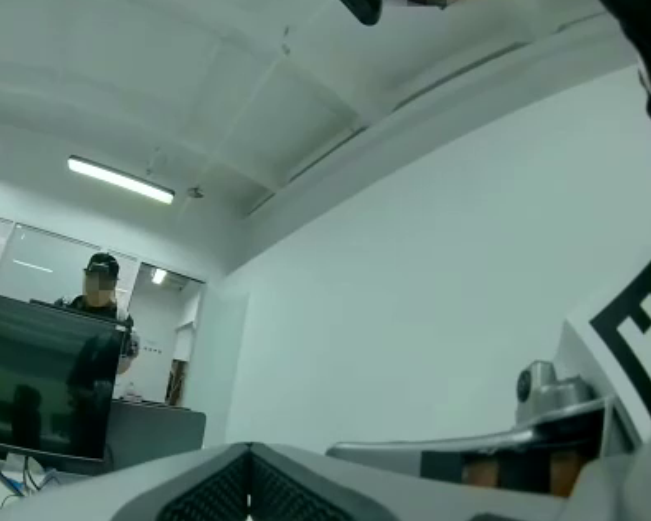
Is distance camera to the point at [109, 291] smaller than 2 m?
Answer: Yes.
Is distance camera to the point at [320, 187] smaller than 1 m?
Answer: No.
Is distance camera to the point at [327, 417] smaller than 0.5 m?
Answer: No.
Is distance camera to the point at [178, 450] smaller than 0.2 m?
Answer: No.
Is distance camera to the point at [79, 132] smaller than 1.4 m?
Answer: No.
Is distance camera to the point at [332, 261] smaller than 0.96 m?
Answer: No.
